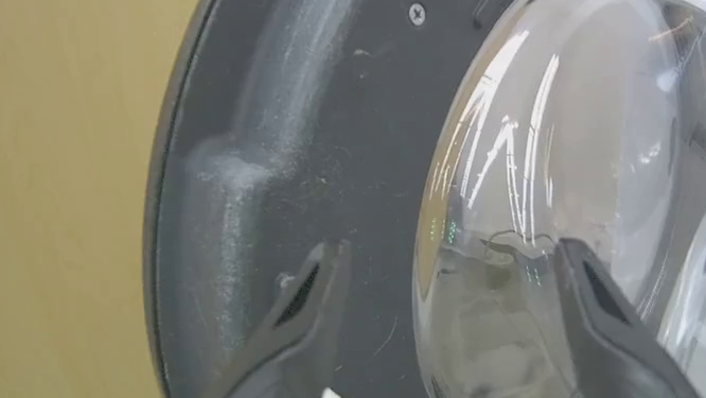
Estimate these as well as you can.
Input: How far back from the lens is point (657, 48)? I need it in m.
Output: It's roughly 0.224m from the lens.
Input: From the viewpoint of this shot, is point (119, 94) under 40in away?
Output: Yes
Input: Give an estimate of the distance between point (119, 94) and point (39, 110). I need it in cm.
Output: Just about 8.9cm.
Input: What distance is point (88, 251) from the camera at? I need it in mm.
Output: It's roughly 703mm from the lens.
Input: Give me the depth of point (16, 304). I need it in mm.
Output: Roughly 652mm.
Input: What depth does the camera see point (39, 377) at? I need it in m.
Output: It's 0.678m away.
